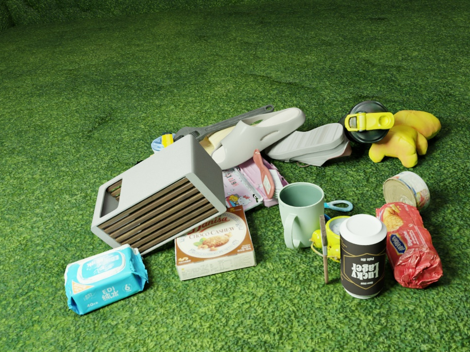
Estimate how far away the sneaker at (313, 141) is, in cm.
110.5
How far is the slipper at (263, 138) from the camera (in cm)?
110.9
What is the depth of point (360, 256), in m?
0.70
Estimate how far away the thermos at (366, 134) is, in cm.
107.8
